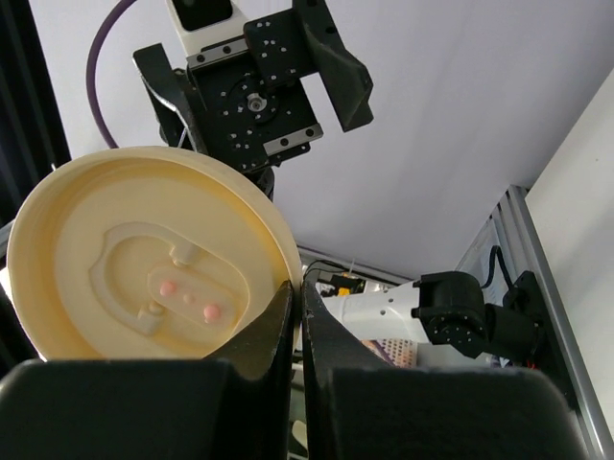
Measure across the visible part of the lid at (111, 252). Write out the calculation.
True size ≈ 11.1 cm
Opposite edges: (7, 254), (296, 250)
Size in the image = √((296 - 7)² + (254 - 250)²) = 289 px
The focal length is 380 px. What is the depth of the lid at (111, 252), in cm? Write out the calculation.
Depth = focal length × true size / size in the image = 380 × 11.1 / 289 = 14.6 cm
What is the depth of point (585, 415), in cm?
35.7
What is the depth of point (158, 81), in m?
0.238
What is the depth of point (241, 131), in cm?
27.1
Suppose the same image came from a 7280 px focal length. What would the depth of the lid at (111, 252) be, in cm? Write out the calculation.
Depth = focal length × true size / size in the image = 7280 × 11.1 / 289 = 279.6 cm
